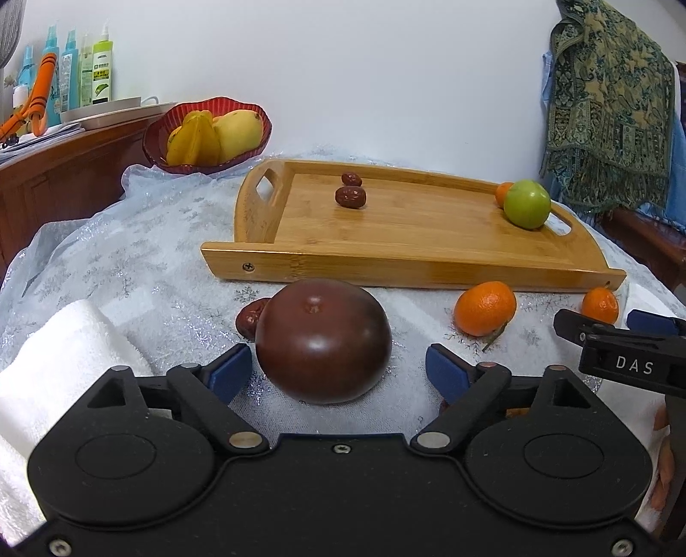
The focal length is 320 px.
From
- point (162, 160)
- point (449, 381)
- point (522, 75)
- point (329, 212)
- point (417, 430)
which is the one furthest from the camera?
point (522, 75)

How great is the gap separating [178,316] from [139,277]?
0.065 metres

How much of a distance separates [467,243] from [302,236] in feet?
0.489

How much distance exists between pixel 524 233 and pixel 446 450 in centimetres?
33.3

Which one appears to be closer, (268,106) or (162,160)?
(162,160)

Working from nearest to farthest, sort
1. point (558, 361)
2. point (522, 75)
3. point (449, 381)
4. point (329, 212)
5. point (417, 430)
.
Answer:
point (449, 381) → point (417, 430) → point (558, 361) → point (329, 212) → point (522, 75)

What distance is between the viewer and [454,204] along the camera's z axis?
374 millimetres

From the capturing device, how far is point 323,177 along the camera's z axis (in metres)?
0.414

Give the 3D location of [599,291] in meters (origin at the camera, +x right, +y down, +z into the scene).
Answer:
(0.214, 0.018, 0.201)

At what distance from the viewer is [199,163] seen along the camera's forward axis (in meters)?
0.416

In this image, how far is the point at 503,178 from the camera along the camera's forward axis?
76.0cm

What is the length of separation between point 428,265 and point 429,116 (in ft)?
1.996

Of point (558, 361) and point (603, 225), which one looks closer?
point (558, 361)

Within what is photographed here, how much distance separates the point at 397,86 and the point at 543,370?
673 mm

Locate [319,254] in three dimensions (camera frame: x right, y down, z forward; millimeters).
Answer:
(-14, -9, 200)

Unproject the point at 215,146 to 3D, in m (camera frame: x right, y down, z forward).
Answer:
(-0.181, -0.178, 0.415)

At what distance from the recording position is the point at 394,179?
1.406 ft

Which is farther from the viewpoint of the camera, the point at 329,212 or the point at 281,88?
the point at 281,88

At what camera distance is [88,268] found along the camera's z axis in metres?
0.218

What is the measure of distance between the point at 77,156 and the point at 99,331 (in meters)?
0.336

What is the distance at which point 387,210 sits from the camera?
0.326 m

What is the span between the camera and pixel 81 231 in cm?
26.2

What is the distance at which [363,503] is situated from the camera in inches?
1.72
